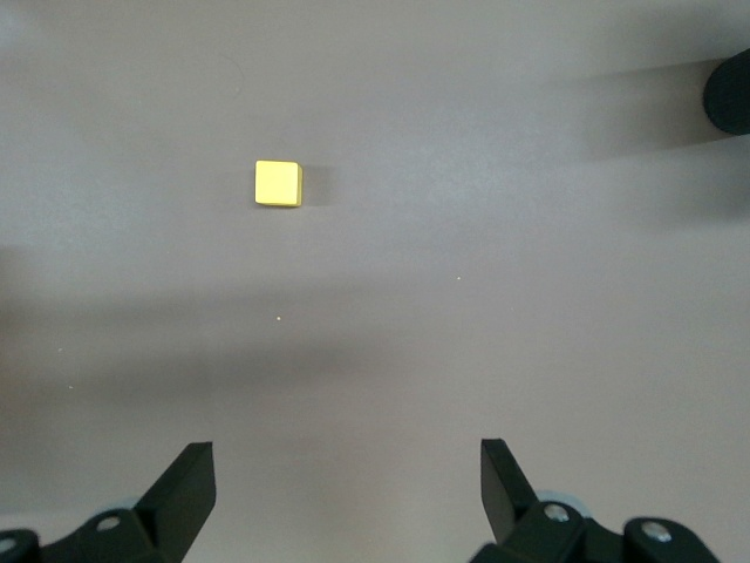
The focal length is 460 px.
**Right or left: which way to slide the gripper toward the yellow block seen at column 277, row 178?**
left

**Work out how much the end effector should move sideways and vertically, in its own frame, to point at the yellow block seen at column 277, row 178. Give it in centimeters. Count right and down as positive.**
-10.6, -13.9

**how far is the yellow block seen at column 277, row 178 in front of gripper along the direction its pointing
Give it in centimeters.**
39.6

